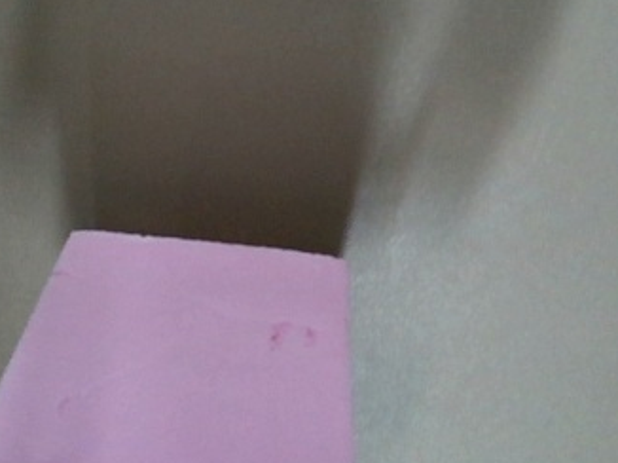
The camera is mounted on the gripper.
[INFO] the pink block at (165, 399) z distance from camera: 12.4 centimetres
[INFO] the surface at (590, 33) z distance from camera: 15.0 centimetres
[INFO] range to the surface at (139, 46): 15.2 centimetres
